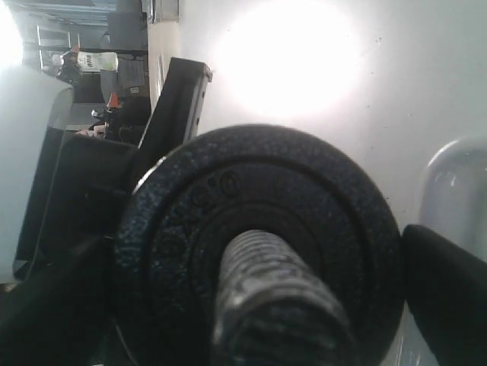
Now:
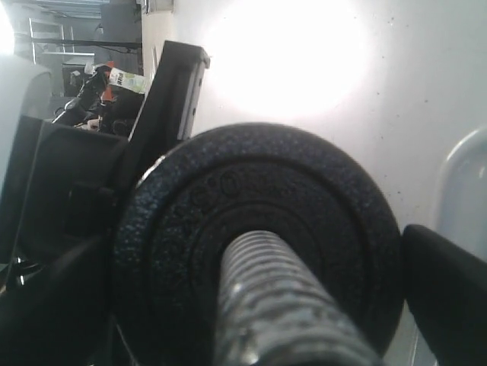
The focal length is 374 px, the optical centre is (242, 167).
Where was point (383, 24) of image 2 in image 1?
[372, 42]
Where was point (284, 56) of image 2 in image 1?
[284, 68]
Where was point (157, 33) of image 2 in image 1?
[163, 42]
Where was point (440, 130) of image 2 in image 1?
[422, 141]
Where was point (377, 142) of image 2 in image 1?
[367, 151]
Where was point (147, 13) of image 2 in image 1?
[153, 23]
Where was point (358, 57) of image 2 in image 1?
[350, 72]
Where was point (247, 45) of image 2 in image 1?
[249, 56]
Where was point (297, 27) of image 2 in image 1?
[295, 41]
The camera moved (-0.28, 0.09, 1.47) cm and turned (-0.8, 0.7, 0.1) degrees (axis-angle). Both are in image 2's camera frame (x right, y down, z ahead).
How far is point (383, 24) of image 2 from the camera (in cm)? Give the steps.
In image 1: (372, 42)
Lens distortion: small
With the camera's turn undone = (372, 42) rotated by (0.8, -0.7, -0.1) degrees = (367, 36)
Disparity in x = 367 − 383 = -16 px
Pixels from centre = 367 − 242 = 125 px
Depth = (focal length × move right − pixels from centre × move ahead) / disparity = (374 × (-0.28) − 125 × 1.47) / (-16) = (-104.72 − 183.75) / (-16) = -288.47 / (-16) = 18.0 cm
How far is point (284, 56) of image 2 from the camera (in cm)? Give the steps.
In image 1: (284, 68)
Lens distortion: small
With the camera's turn undone = (284, 68) rotated by (0.8, -0.7, -0.1) degrees = (279, 62)
Disparity in y = 62 − 56 = 6 px, too small to triangulate
Depth by eye ≈ 28.8 cm
